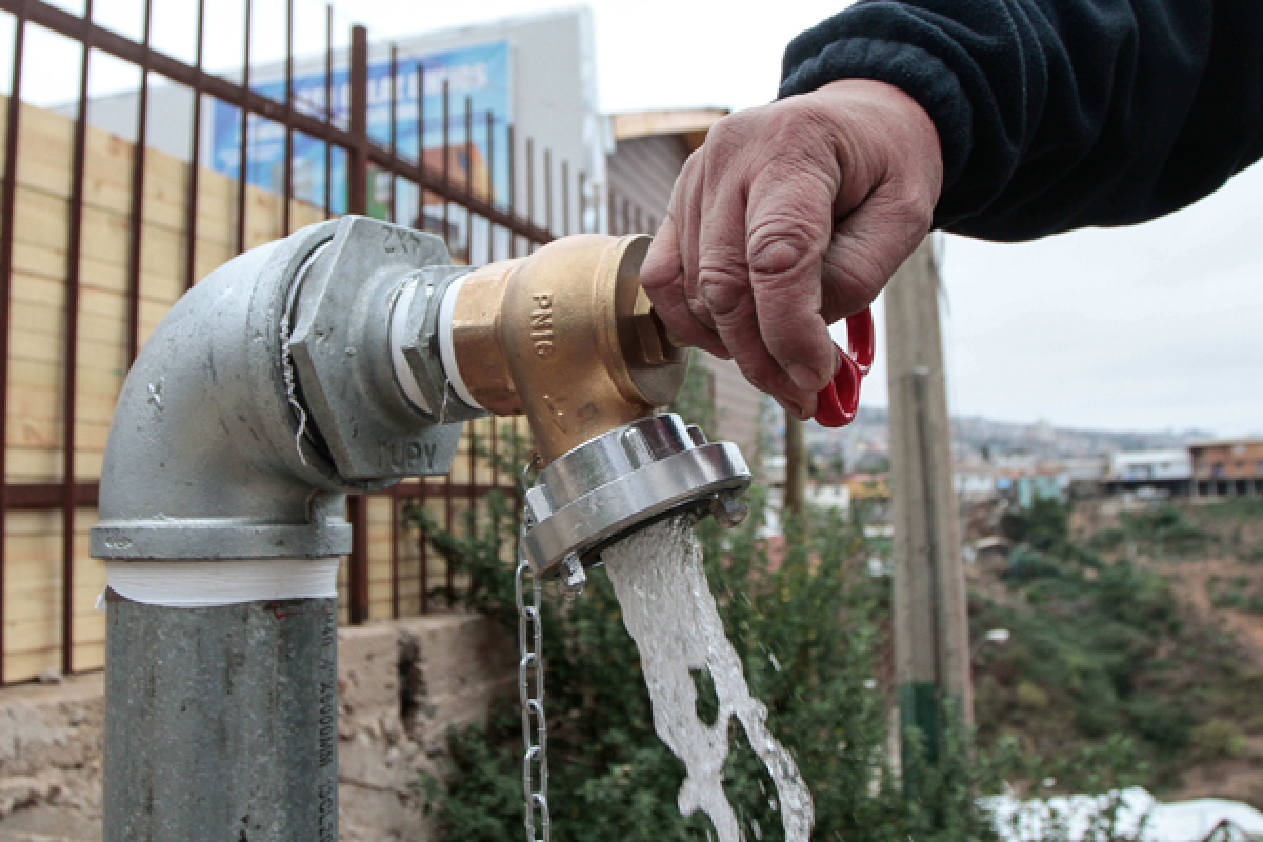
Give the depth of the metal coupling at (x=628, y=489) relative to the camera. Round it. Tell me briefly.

Around 0.45 m.

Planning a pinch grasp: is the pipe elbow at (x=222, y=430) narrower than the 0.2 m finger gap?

yes

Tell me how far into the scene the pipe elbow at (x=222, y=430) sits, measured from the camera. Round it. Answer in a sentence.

That's 0.50 m.

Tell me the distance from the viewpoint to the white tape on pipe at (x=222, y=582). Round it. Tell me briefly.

Looks like 0.49 m.

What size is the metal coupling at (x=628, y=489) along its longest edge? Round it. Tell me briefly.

Somewhere around 0.09 m.

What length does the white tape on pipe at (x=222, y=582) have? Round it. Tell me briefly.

Maybe 0.09 m.

